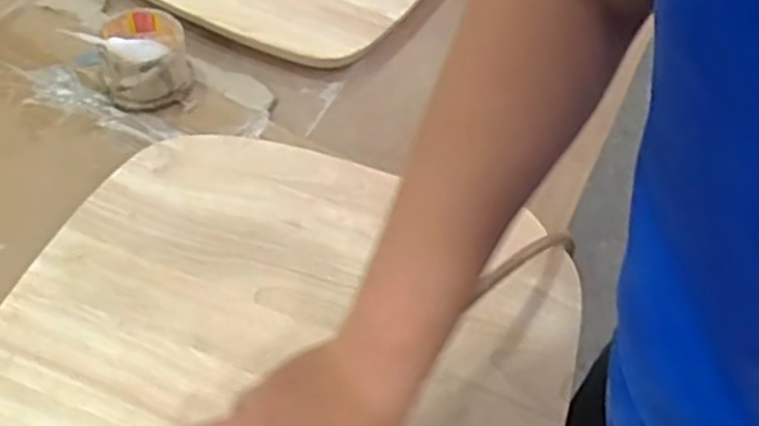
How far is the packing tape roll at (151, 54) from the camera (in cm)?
70.5
